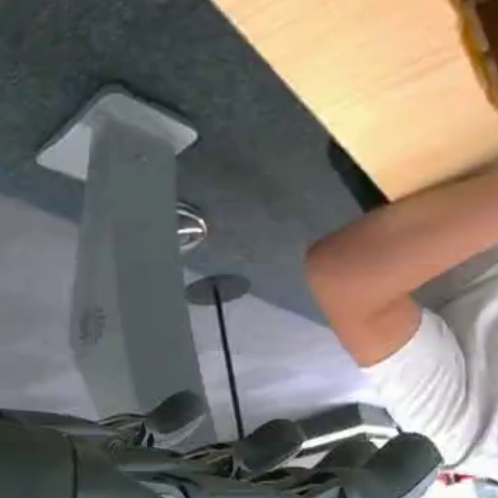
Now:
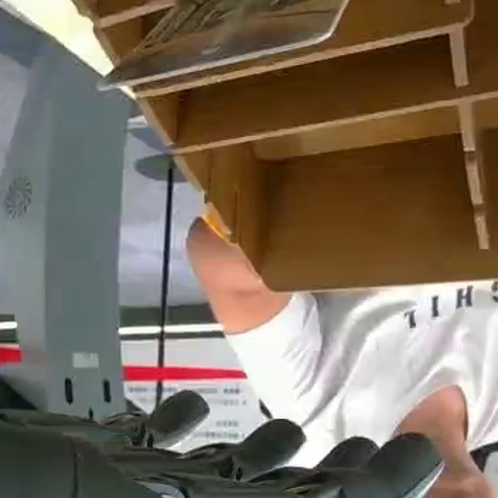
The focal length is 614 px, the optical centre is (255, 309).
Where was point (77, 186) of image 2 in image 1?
[146, 302]
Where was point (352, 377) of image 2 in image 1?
out of view
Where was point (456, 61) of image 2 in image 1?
out of view
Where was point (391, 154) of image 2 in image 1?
out of view
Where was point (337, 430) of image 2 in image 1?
out of view
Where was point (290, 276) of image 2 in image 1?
out of view
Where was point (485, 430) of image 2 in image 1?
out of view
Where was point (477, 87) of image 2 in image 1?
out of view
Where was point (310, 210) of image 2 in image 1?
out of view
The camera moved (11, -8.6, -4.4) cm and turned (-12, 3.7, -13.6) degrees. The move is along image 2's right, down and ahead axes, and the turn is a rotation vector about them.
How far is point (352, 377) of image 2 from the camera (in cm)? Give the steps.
Match in image 1: out of view, so can't triangulate
Estimated depth: about 80.0 cm
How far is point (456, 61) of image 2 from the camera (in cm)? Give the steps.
Match in image 1: out of view, so can't triangulate
Estimated depth: about 16.9 cm
